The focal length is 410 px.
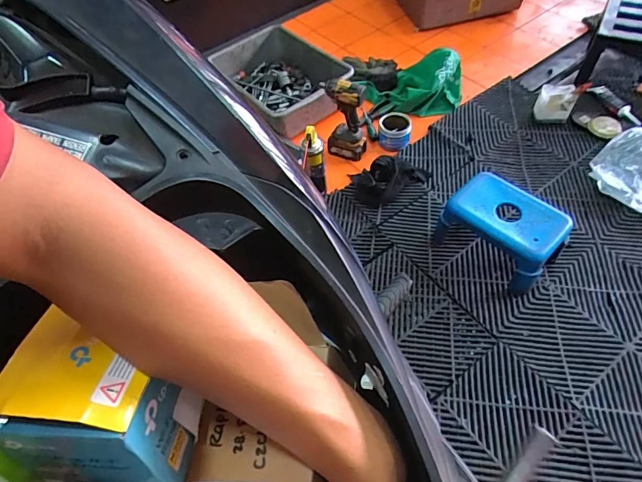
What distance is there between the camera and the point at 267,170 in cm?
31.1

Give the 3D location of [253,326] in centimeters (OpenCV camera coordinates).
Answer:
(-3.8, 4.8, 23.0)

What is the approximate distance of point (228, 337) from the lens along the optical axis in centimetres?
21.7

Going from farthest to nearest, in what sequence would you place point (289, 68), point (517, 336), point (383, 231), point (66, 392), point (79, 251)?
point (289, 68) > point (383, 231) > point (517, 336) > point (66, 392) > point (79, 251)

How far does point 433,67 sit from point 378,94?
213 millimetres

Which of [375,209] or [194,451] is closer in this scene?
[194,451]

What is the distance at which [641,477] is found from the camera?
78.0 cm

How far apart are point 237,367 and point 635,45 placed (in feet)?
6.046

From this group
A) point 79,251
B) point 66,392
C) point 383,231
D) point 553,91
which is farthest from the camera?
point 553,91

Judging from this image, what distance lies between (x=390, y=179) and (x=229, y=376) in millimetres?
1040

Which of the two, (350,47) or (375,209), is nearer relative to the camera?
(375,209)

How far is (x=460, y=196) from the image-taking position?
3.325ft

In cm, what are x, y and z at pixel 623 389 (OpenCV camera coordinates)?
(65.0, 31.9, 87.8)

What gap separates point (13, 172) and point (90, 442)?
14.7 centimetres

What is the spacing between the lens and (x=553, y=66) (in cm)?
157.8

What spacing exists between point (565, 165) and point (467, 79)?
0.505m

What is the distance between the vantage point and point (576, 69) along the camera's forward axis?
5.155ft

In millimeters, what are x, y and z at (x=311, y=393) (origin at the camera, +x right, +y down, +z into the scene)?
(-6, 89, 237)

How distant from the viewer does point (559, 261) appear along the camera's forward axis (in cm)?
105.2

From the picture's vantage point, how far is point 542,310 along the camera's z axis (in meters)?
0.985

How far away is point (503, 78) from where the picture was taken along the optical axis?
1519 mm

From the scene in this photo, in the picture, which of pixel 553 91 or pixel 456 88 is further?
pixel 456 88

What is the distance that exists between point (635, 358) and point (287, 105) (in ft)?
4.043
